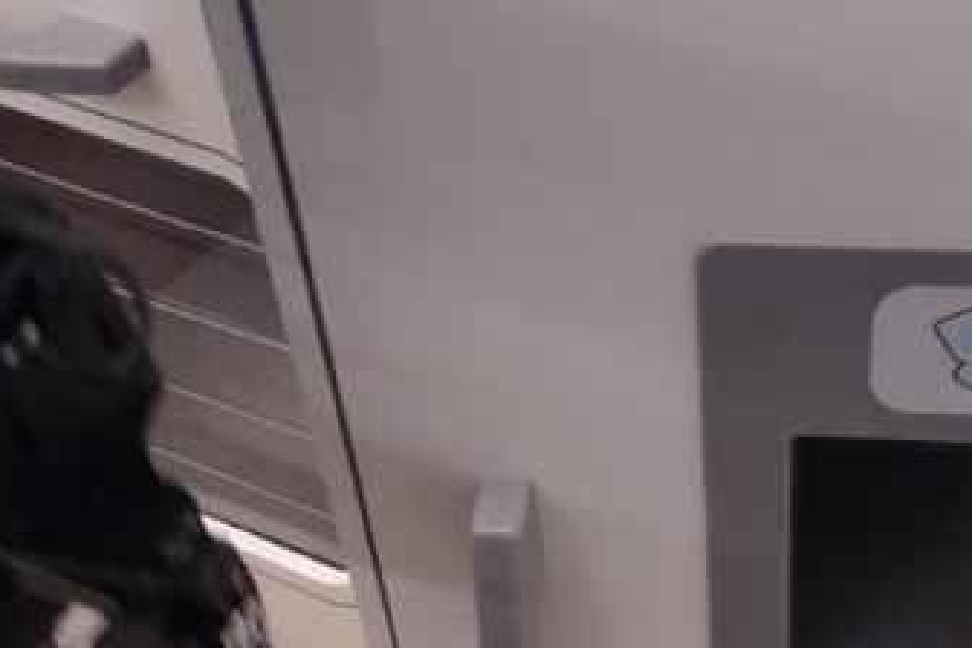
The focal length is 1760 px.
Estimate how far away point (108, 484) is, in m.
0.32
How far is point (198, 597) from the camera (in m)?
0.31
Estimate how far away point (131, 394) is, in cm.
33.2
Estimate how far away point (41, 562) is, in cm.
31.5
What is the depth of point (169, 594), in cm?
31.9
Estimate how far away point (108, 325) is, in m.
0.32
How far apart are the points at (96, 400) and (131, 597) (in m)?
0.04
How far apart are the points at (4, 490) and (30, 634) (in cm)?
8.4
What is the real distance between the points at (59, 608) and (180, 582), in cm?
9.9
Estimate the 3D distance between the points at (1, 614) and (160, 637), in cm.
7.5
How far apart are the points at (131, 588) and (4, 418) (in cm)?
3.8
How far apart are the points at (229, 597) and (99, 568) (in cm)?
2.5
